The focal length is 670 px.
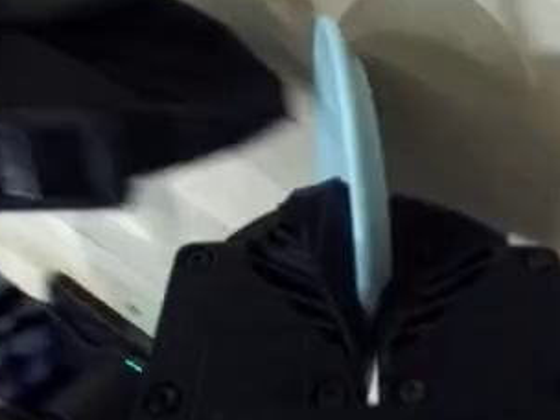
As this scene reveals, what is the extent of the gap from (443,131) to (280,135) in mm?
77

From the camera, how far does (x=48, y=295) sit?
20.98 inches

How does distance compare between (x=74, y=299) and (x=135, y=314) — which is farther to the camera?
(x=74, y=299)

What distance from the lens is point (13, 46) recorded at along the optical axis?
0.657 ft

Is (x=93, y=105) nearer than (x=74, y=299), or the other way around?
(x=93, y=105)

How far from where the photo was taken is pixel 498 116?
20.3 centimetres

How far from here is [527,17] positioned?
17.9 centimetres

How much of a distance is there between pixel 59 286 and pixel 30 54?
33.4cm

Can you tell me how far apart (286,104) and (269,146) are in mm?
63

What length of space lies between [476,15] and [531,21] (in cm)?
1.7

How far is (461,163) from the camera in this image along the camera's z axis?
0.22m

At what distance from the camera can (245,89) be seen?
0.711ft

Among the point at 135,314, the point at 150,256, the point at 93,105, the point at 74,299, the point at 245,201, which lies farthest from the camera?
the point at 74,299

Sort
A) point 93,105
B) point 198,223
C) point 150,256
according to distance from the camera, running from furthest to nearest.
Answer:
point 150,256 > point 198,223 > point 93,105

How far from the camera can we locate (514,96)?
0.20 m

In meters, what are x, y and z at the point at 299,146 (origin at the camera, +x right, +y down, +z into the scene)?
(0.008, -0.026, 0.271)

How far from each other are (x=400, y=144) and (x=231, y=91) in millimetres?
63

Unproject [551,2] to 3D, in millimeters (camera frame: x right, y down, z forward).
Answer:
(73, -56, 172)

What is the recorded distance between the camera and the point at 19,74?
7.60 inches

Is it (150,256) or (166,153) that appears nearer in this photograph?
(166,153)

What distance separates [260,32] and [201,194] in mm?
108

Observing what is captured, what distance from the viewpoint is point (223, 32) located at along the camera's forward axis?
23.4 centimetres

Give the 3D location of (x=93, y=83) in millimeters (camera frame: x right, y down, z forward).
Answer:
(-51, -35, 192)
